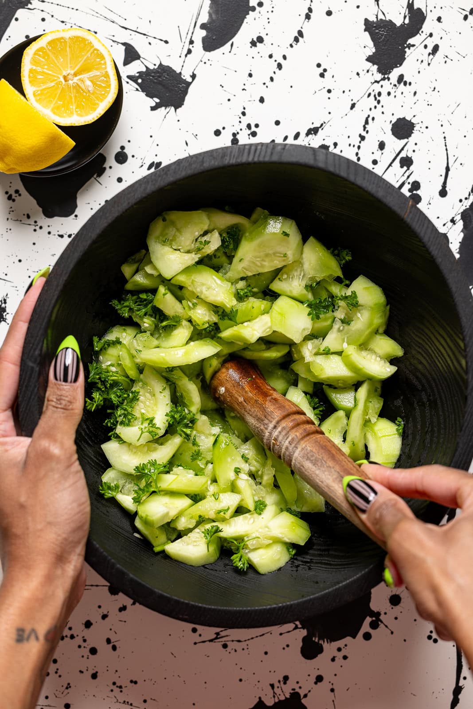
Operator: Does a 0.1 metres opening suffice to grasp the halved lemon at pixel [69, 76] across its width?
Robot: Yep
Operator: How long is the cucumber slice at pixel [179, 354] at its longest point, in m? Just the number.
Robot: 0.048
